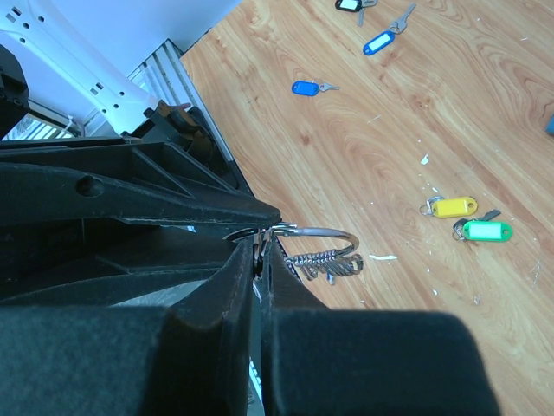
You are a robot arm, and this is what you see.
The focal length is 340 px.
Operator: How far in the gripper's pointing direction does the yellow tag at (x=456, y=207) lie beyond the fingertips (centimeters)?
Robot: Depth-wise, along the approach, the yellow tag at (x=456, y=207) lies in front of the fingers by 17.8 cm.
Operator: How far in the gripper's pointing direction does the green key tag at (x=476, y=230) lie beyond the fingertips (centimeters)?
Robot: Depth-wise, along the approach, the green key tag at (x=476, y=230) lies in front of the fingers by 14.7 cm.
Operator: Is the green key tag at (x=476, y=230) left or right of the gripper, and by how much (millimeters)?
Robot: Measured left/right from the fingertips, the green key tag at (x=476, y=230) sits 240 mm to the right.
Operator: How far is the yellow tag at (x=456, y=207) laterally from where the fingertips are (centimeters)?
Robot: In the left-right direction, the yellow tag at (x=456, y=207) is displaced from the claw by 22.6 cm to the right.
